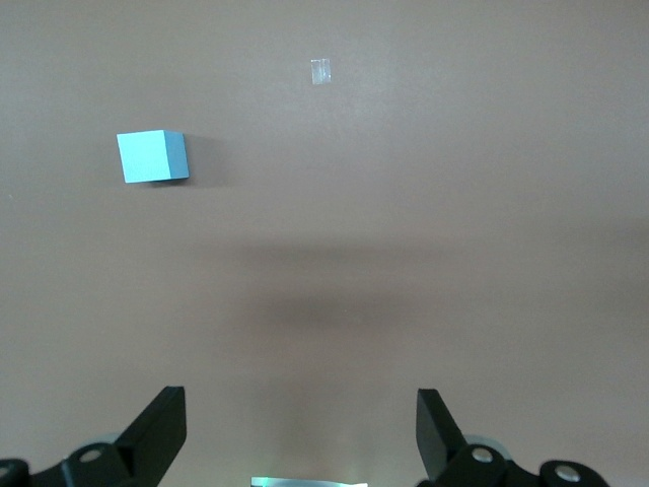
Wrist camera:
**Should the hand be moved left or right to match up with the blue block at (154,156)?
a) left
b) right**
a) left

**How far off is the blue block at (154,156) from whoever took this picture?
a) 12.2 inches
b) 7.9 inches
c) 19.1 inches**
c) 19.1 inches

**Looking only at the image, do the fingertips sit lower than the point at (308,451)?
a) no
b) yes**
a) no

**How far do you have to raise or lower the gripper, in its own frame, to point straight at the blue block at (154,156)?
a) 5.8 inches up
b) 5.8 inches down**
a) 5.8 inches up

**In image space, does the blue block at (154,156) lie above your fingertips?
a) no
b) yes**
b) yes

